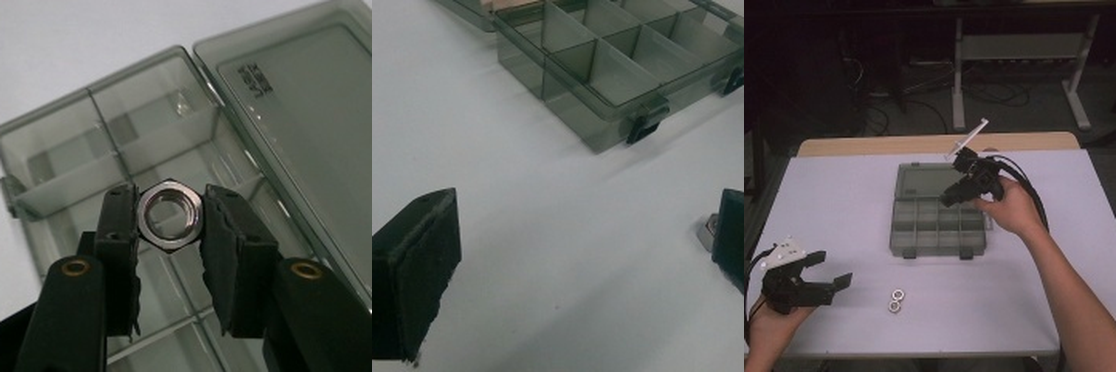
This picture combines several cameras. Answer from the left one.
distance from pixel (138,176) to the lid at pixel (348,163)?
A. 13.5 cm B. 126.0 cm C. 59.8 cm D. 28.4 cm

A

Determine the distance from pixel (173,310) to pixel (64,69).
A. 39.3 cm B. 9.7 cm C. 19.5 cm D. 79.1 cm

C

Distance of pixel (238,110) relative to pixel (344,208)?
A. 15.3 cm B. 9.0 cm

B

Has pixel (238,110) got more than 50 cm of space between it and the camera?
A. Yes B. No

B

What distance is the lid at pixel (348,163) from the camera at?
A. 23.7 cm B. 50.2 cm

A

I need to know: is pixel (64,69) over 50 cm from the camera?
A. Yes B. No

B

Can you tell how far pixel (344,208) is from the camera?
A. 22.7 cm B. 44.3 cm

A

